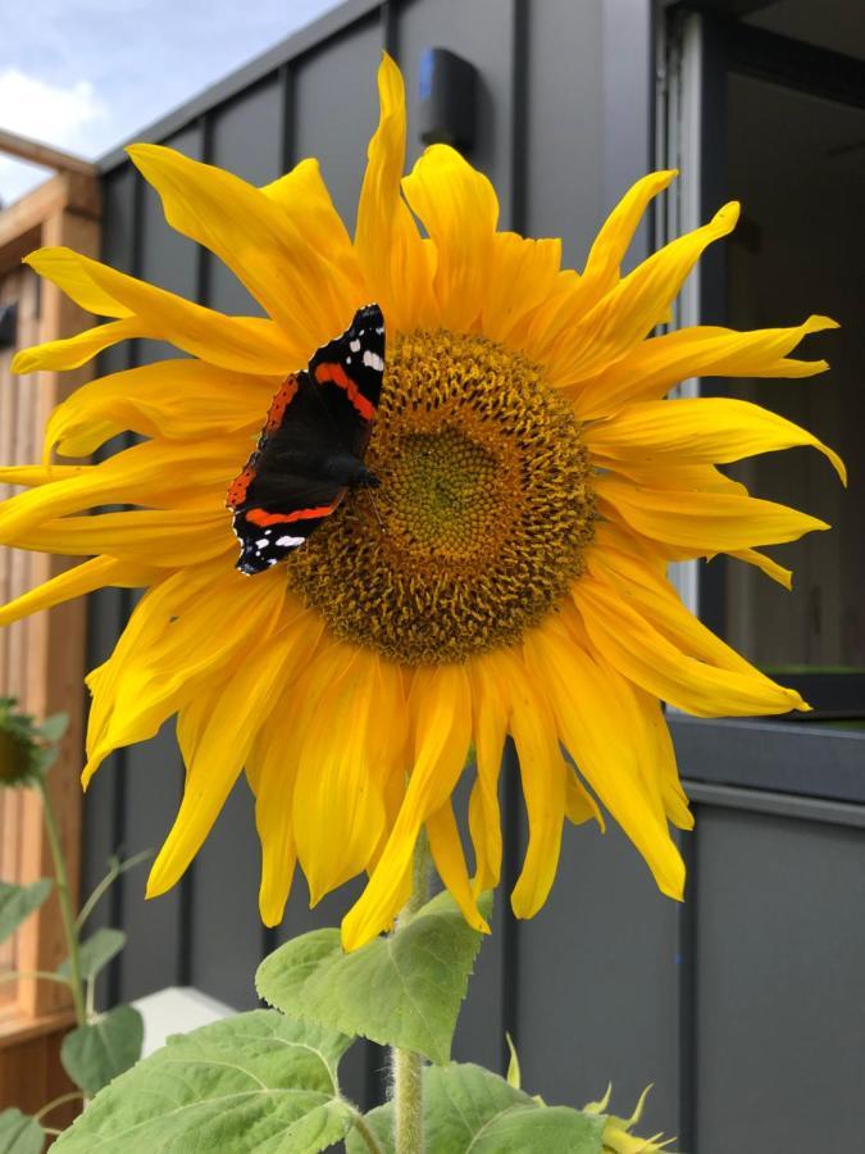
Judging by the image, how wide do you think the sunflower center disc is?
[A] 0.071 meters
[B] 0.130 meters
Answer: A
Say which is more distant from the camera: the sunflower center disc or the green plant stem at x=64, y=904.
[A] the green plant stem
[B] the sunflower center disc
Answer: A
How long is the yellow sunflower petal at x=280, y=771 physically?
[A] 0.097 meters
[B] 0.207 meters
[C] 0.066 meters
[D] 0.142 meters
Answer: C
